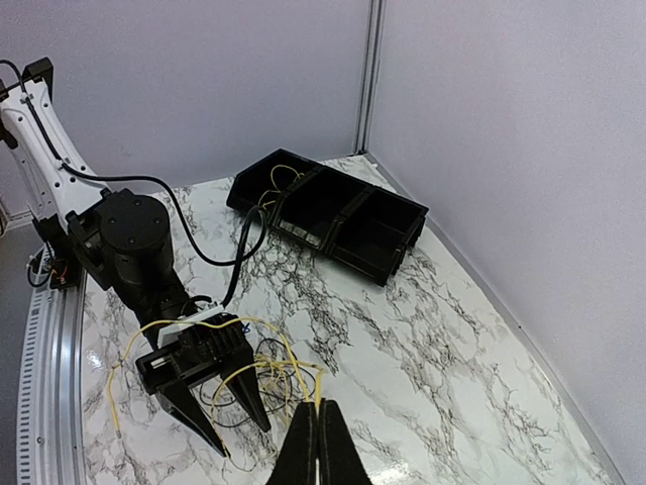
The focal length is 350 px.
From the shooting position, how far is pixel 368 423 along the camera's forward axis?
42.0cm

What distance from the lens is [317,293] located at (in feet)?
1.908

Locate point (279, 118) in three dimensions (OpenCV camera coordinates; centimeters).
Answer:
(-9.1, -30.9, 85.1)

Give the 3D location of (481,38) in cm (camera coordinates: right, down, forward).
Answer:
(29.1, -34.9, 48.9)

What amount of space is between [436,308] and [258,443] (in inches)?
14.17

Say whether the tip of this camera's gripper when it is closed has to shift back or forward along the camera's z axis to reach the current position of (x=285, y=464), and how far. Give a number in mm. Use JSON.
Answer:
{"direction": "back", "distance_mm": 31}

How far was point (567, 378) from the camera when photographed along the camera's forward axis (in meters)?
0.445

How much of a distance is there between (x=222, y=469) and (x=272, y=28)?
2.739 ft

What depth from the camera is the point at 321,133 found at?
3.049 ft

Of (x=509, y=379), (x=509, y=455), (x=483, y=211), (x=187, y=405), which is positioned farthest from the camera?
(x=483, y=211)

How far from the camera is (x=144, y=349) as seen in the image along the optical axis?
1.576 feet

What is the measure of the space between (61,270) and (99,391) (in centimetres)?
28.6

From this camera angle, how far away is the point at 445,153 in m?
0.666

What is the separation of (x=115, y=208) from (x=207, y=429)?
19.4cm

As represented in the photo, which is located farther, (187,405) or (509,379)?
(509,379)

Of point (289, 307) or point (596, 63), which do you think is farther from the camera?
point (289, 307)

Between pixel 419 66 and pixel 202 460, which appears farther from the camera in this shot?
pixel 419 66

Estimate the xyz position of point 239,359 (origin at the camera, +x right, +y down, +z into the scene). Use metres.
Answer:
(-0.063, 0.101, 0.279)

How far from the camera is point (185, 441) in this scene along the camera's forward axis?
15.11 inches

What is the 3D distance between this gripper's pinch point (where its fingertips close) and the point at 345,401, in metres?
0.391

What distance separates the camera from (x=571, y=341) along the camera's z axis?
0.437 metres

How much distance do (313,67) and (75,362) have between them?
0.811 meters

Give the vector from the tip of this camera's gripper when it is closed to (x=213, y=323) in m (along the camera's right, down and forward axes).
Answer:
(-0.066, 0.002, 0.119)

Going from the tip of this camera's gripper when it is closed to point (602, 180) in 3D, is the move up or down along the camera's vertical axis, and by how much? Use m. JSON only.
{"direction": "up", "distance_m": 0.132}

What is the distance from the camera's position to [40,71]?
0.280m

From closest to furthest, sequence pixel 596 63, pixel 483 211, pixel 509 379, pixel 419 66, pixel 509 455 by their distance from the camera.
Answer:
pixel 596 63
pixel 509 455
pixel 509 379
pixel 483 211
pixel 419 66

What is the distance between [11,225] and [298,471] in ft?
3.254
